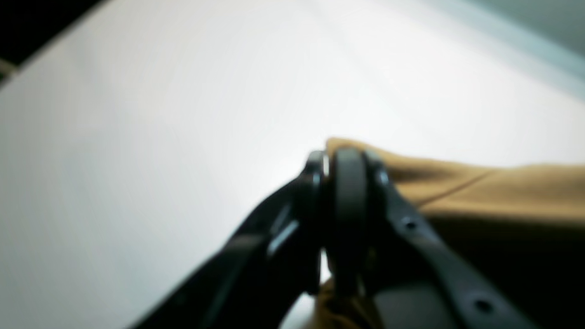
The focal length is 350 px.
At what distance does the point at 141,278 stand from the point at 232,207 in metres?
0.086

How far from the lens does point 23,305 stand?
0.245m

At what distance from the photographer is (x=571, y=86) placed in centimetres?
50.8

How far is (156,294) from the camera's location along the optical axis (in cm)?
25.6

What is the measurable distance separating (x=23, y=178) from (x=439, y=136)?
39.5 centimetres

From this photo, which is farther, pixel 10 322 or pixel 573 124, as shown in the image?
pixel 573 124

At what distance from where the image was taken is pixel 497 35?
0.541 metres

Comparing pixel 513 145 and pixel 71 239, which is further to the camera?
pixel 513 145

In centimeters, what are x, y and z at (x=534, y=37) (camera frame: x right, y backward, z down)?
(41.7, -56.4, -22.0)

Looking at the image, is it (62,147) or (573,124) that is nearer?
(62,147)

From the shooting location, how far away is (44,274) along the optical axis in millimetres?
258

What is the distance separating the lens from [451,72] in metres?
0.463

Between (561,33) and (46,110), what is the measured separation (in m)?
0.745

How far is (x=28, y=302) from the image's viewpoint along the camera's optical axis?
0.247 meters

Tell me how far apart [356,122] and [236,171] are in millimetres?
143

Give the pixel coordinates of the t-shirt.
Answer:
(557, 190)

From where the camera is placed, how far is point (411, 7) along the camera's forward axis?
53.5cm

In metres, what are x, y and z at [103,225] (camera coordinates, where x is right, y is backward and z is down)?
(-0.144, -0.282, 0.048)
